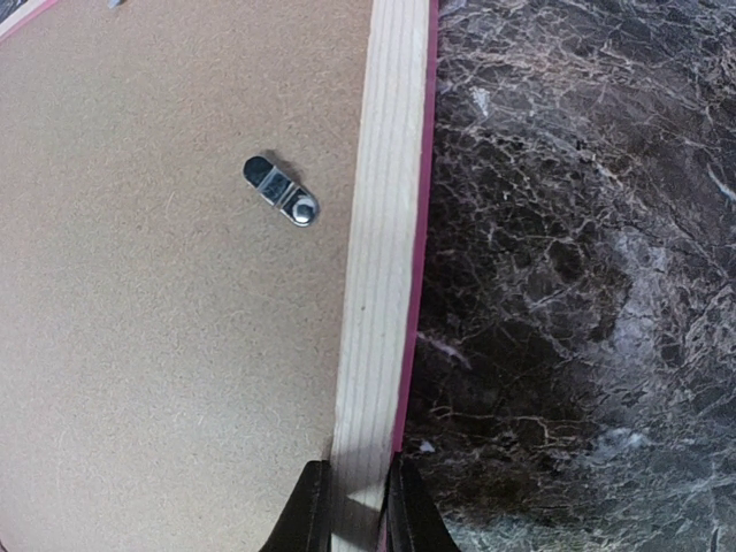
Input: Tell me how far into the scene the backing panel near (171, 322) sits, measured from the camera.
1) 180 mm
2) 111 mm
Output: 2)
Input: Could you tell me how far apart the surface at (234, 207) and the surface at (451, 216) really are?
1) 59 mm
2) 118 mm
Output: 1)
Input: Is the surface at (383, 243) further away from the camera than the surface at (48, 186)?
1) No
2) Yes
Output: 1)
Input: What distance separates the surface at (596, 321) from the camera?
1) 132 mm
2) 88 mm
Output: 2)
Input: Tell me the distance from the viewpoint to the surface at (234, 207).
1) 156 mm
2) 344 mm
3) 231 mm
4) 105 mm
Output: 4)
